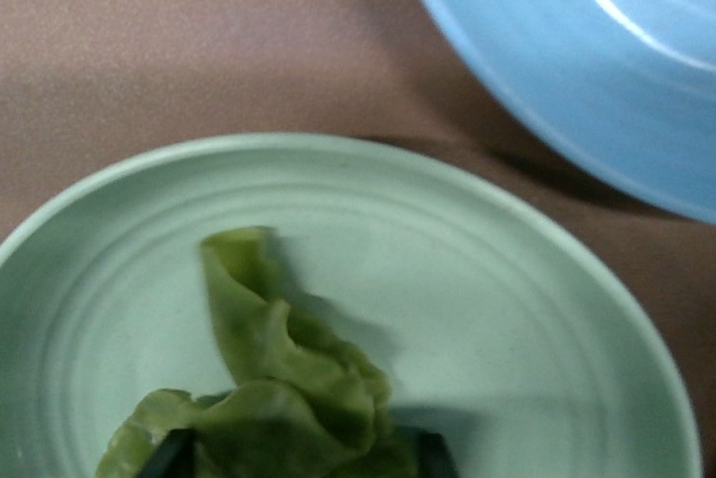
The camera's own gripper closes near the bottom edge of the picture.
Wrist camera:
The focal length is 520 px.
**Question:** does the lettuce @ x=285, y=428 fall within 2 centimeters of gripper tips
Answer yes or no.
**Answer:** no

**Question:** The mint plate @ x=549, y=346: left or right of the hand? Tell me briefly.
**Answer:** My answer: right.

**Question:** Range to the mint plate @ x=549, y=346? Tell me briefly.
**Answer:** It's 12.8 centimeters away.

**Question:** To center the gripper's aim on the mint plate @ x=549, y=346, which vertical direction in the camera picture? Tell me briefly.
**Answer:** That's a move up.

